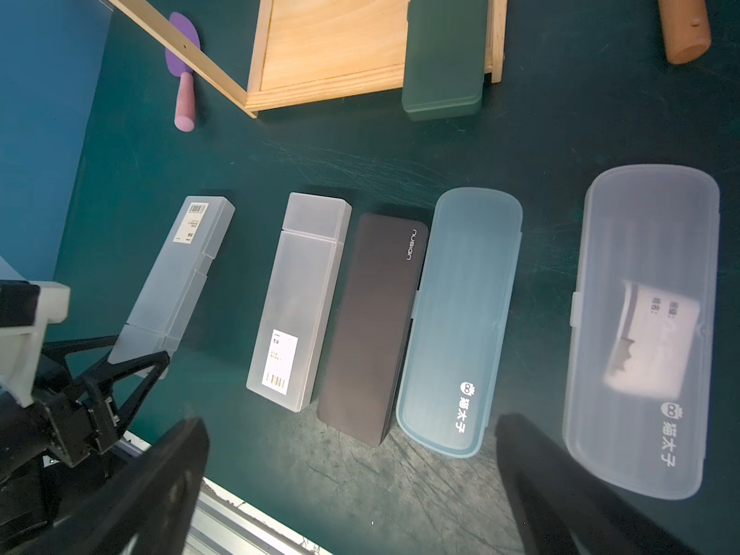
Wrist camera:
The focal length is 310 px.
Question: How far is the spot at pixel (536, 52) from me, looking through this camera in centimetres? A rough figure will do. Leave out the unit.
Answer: 30

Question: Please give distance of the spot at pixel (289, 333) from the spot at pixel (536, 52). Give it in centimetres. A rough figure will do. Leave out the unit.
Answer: 35

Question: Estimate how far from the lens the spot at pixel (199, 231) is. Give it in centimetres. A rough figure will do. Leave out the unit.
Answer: 37

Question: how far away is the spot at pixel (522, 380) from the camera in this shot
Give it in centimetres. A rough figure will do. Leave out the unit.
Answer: 28

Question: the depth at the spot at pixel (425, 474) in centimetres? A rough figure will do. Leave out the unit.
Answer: 29

